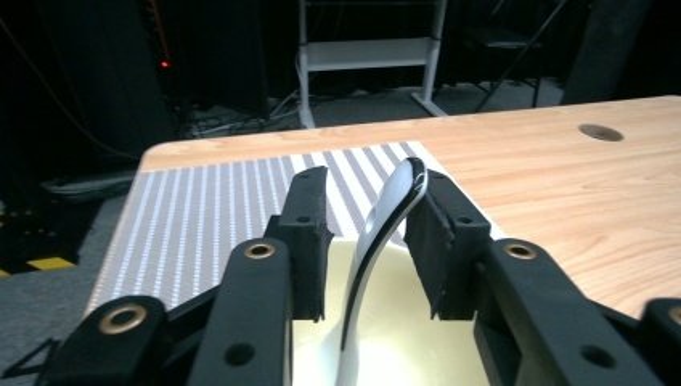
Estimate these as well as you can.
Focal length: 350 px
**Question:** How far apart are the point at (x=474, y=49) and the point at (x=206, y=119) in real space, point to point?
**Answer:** 1.5 meters.

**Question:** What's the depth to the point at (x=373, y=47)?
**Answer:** 1.9 meters.

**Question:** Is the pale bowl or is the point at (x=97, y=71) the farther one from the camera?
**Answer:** The point at (x=97, y=71).

